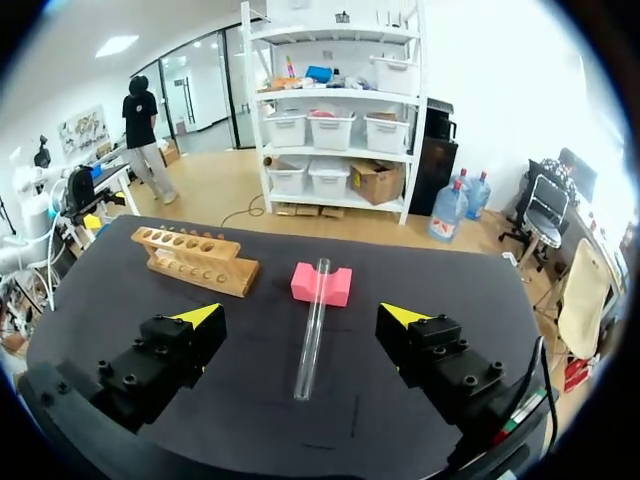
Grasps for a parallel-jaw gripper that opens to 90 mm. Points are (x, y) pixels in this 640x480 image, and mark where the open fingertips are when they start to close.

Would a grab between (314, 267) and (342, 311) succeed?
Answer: Yes

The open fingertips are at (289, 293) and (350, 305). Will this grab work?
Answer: Yes

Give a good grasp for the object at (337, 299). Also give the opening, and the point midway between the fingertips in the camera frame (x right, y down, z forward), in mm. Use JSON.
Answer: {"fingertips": [[289, 292], [351, 298]], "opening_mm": 90, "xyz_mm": [18, 91, 296]}

